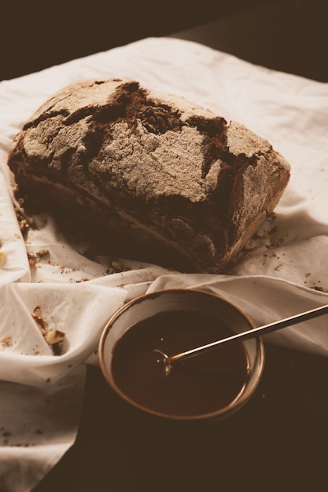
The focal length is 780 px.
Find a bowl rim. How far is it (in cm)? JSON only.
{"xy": [172, 416], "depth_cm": 46.7}
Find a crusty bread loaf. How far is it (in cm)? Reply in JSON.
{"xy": [147, 173], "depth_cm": 61.8}
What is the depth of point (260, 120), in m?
0.833
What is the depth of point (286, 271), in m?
0.643
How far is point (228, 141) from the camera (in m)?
0.641
